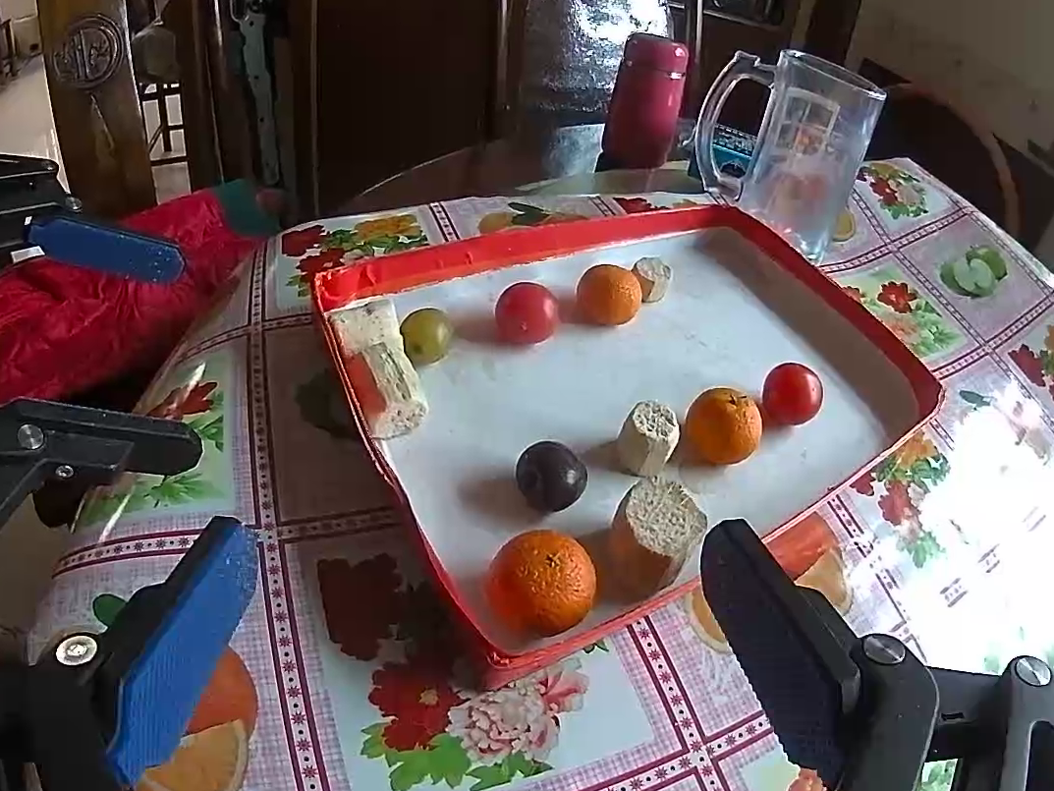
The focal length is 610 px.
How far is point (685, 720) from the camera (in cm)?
17.0
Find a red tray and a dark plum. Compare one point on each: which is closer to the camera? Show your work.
Red tray: at (877, 327), depth ≈ 30.8 cm
Dark plum: at (550, 474), depth ≈ 21.9 cm
Depths: 21.9 < 30.8
Answer: dark plum
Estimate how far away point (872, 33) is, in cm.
134.9
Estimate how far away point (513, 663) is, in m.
0.16
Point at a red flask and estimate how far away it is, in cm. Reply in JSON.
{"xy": [645, 98], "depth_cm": 53.1}
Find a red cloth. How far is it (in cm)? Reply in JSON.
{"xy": [86, 309], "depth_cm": 55.4}
